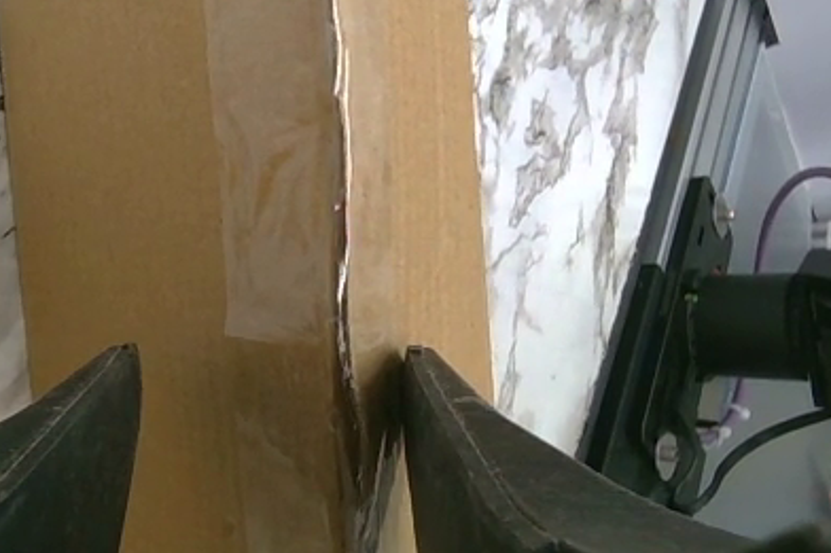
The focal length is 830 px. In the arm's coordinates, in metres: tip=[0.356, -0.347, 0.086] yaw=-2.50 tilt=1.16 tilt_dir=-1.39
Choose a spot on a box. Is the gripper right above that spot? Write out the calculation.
Box: pixel (240, 81)
Where the gripper would land: (264, 366)
Gap right in the image ≈ -0.009 m
Gap up in the image ≈ 0.049 m
Image right, in the arm's axes = (cos(yaw), sin(yaw)) = (cos(-2.50), sin(-2.50)) = (-0.801, -0.598)
Image up, in the arm's axes = (-sin(yaw), cos(yaw)) = (0.598, -0.801)
Move = gap right * image right + gap up * image up = -0.009 * (-0.801, -0.598) + 0.049 * (0.598, -0.801) = (0.037, -0.034) m
Target = tip + move = (0.356, -0.347) + (0.037, -0.034) = (0.393, -0.381) m
Length of the move = sqrt(0.037^2 + (-0.034)^2) = 0.050 m
Lined up (within 0.02 m)? 0.050 >= 0.02, so no
